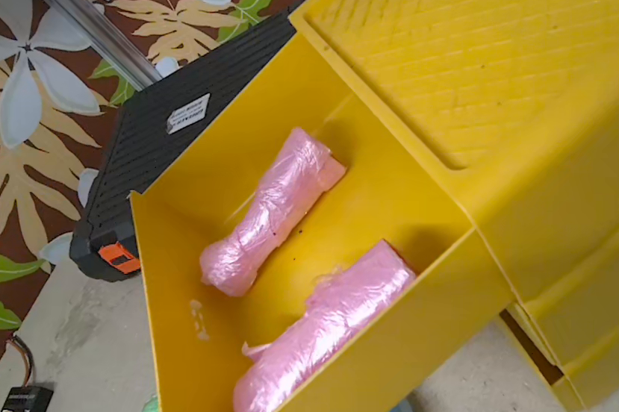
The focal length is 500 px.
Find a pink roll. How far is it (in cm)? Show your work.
Pixel: (304, 171)
Opposite edges: (218, 288), (323, 145)
Apparent span = sqrt((323 - 218)**2 + (288 - 145)**2) = 177 px
Physical span ~ 9.8 cm
Distance = focal length * physical span / apparent span = 500 * 9.8 / 177 = 27.7 cm
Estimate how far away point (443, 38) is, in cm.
21.8
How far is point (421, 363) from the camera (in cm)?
20.1
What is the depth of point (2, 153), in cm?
75.9
